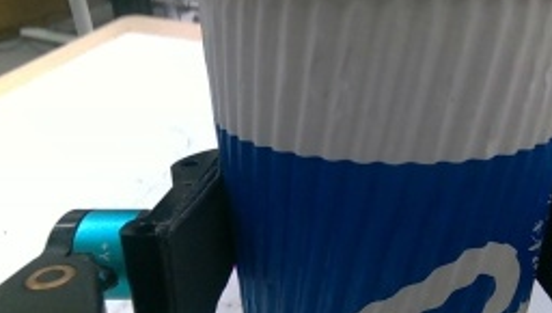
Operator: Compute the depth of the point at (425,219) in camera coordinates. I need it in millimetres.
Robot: 60mm
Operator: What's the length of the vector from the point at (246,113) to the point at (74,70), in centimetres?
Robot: 49.8cm
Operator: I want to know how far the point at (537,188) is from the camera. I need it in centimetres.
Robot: 6.6cm
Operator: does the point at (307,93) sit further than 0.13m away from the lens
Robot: No
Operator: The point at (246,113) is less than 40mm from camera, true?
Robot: No
